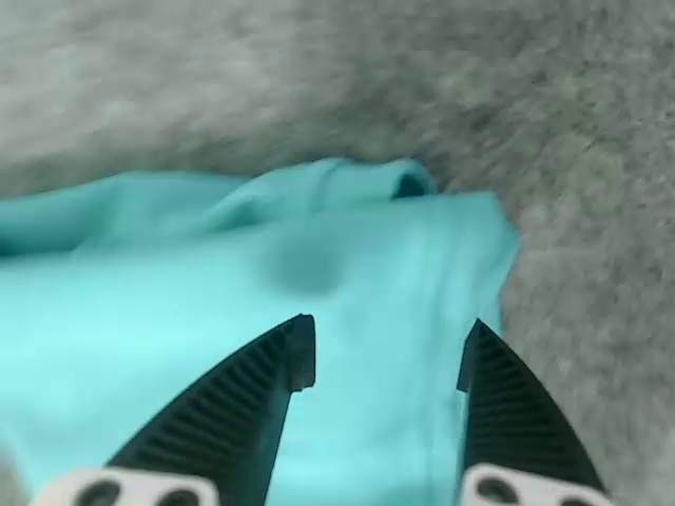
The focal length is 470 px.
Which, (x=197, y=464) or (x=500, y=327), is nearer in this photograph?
(x=197, y=464)

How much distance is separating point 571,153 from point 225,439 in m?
0.12

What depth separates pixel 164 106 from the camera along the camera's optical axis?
142mm

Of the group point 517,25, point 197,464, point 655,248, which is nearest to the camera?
point 197,464

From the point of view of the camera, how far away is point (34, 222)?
149mm

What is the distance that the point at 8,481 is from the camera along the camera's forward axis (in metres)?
0.21

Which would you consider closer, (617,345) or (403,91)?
(403,91)

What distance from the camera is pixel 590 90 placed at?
136mm

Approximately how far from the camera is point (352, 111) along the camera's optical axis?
14.1cm

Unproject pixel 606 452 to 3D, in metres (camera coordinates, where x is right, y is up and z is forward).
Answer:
(0.105, -0.081, 0.194)

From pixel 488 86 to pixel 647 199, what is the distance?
2.46 inches

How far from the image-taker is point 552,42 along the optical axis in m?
0.13

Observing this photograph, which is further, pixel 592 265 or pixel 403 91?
pixel 592 265

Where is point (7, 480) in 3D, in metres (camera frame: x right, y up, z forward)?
(-0.152, -0.102, 0.210)

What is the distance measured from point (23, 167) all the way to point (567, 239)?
17.5 centimetres

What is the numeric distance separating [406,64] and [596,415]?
0.494ft

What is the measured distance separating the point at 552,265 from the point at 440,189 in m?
0.05

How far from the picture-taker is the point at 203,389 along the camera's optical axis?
97 millimetres

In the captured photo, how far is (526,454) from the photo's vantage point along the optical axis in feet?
0.27

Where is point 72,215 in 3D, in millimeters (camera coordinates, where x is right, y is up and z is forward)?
(-86, 12, 148)

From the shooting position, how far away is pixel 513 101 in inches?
5.44

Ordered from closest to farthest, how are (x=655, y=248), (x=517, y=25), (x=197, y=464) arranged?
(x=197, y=464), (x=517, y=25), (x=655, y=248)

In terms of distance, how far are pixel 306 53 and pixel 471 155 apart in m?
0.06
